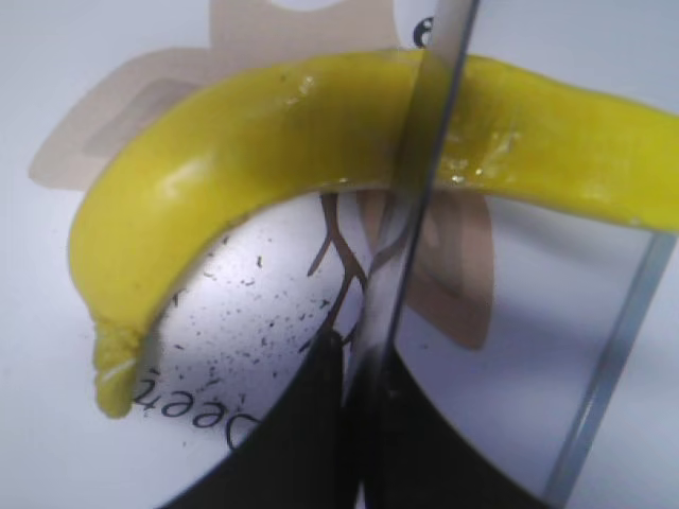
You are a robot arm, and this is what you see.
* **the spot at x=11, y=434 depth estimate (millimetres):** 157
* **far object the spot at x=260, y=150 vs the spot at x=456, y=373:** spot at x=456, y=373
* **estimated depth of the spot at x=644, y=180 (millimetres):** 126
